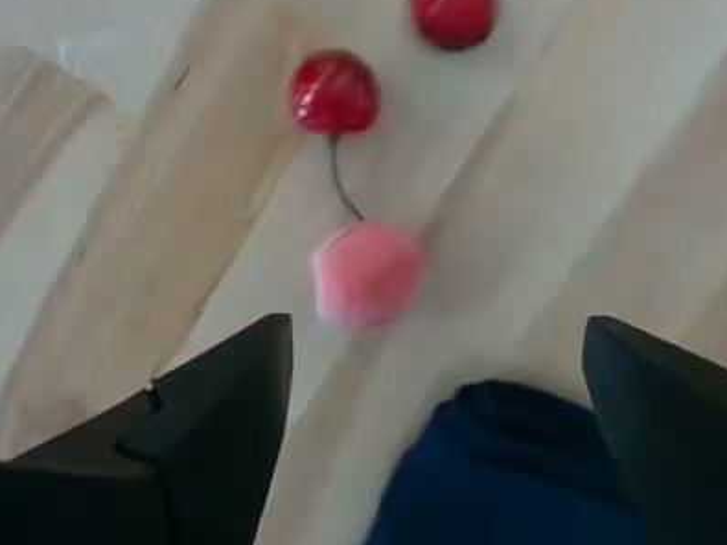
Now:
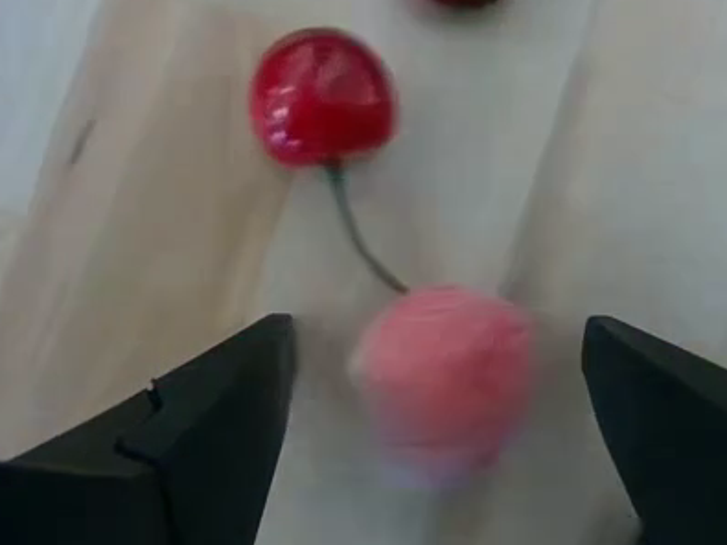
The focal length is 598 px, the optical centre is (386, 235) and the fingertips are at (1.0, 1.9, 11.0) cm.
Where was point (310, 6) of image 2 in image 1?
[344, 18]
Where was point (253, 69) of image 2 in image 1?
[296, 62]
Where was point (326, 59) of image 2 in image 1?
[341, 73]
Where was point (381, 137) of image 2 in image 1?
[365, 126]
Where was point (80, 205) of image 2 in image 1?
[174, 118]
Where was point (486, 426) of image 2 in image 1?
[379, 310]
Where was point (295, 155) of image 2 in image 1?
[310, 126]
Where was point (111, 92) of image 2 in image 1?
[206, 49]
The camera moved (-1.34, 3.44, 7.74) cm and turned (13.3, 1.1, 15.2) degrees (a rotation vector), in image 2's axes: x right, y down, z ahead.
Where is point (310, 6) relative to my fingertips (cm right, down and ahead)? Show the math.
Match in image 1: (344, 18)
Lens distortion: small
With the camera's turn undone = (344, 18) rotated by (-13.3, -1.1, -15.2) degrees = (300, 182)
Shift in y = 182 - 6 = 176 px
Pixels from centre = 182 - 235 = -53 px
Depth = (focal length * move down - pixels from centre * move ahead) / shift = (598 * 3.44 - (-53) * 7.74) / 176 = (2057.12 - (-410.22)) / 176 = 2467.34 / 176 = 14.0 cm
Right of the camera = (x - centre x) * depth / focal length = (310 - 386) * 14.0 / 598 = -1.8 cm
Down from the camera = (y - centre y) * depth / focal length = (6 - 235) * 14.0 / 598 = -5.4 cm
Offset = (right, down, depth) - fingertips = (-1.8, -5.4, 14.0) - (1.0, 1.9, 11.0) = (-2.8, -7.3, 3.0) cm
Would closing now pinch that exact spot? no
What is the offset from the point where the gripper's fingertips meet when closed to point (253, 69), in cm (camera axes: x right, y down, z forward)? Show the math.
Match in image 1: (296, 62)
Lens distortion: small
With the camera's turn undone = (296, 62) rotated by (-13.3, -1.1, -15.2) degrees = (265, 233)
Shift in y = 233 - 69 = 164 px
Pixels from centre = 233 - 235 = -2 px
Depth = (focal length * move down - pixels from centre * move ahead) / shift = (598 * 3.44 - (-2) * 7.74) / 164 = (2057.12 - (-15.48)) / 164 = 2072.6 / 164 = 12.6 cm
Right of the camera = (x - centre x) * depth / focal length = (253 - 386) * 12.6 / 598 = -2.8 cm
Down from the camera = (y - centre y) * depth / focal length = (69 - 235) * 12.6 / 598 = -3.5 cm
Offset = (right, down, depth) - fingertips = (-2.8, -3.5, 12.6) - (1.0, 1.9, 11.0) = (-3.8, -5.4, 1.6) cm
Would closing now pinch that exact spot? no
